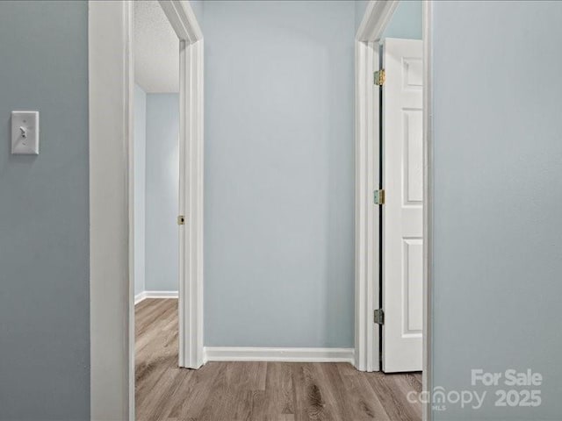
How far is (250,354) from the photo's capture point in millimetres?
2729

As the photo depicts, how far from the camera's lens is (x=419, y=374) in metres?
2.49

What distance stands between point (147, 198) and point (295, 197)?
2.83 m

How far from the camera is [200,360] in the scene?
262 centimetres

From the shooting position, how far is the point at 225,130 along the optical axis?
2.72 m

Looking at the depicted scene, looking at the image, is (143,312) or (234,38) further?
(143,312)

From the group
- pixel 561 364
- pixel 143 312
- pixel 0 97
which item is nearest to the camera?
pixel 561 364

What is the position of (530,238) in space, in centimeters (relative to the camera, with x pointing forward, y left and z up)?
(104, -61, -7)

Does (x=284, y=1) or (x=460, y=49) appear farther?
(x=284, y=1)

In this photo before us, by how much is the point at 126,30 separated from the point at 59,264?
2.39ft

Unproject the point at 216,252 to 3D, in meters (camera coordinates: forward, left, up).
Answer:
(2.74, 0.42, -0.27)

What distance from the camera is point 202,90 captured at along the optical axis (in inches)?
104

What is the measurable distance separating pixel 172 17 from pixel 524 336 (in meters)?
2.13

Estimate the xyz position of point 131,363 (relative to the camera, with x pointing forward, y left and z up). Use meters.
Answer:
(1.41, 0.50, -0.51)

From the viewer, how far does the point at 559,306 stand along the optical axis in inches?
37.9

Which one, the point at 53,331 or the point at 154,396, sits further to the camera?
the point at 154,396

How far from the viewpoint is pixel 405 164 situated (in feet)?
8.23

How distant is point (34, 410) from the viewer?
1.20 meters

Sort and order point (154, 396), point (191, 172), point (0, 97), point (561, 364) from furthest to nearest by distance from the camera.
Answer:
point (191, 172) → point (154, 396) → point (0, 97) → point (561, 364)

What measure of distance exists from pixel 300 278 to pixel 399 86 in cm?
133

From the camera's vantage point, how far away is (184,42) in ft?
8.45

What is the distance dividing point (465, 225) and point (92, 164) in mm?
1115

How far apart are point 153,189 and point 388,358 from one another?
351cm
